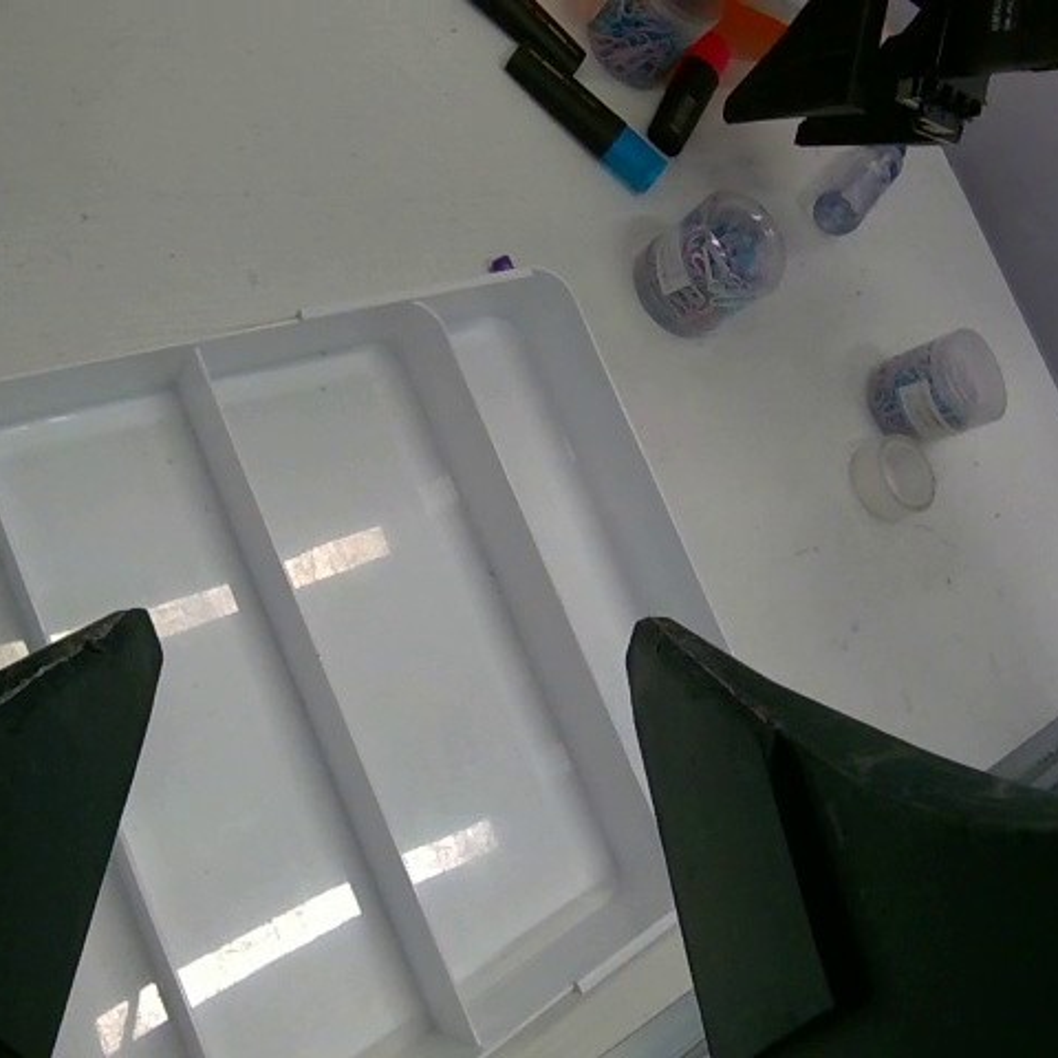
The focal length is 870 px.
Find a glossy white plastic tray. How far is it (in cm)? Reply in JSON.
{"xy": [393, 574], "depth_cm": 35.6}
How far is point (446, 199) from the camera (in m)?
0.43
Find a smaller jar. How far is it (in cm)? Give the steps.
Pixel: (937, 386)
Edges: (920, 347), (949, 435)
Apparent span = √((949 - 920)² + (435 - 347)²) = 93 px
Actual span ≈ 5.6 cm
Depth = focal length · actual span / apparent span = 870 · 5.6 / 93 = 52.4 cm
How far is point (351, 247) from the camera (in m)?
0.40
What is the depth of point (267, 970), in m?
0.29
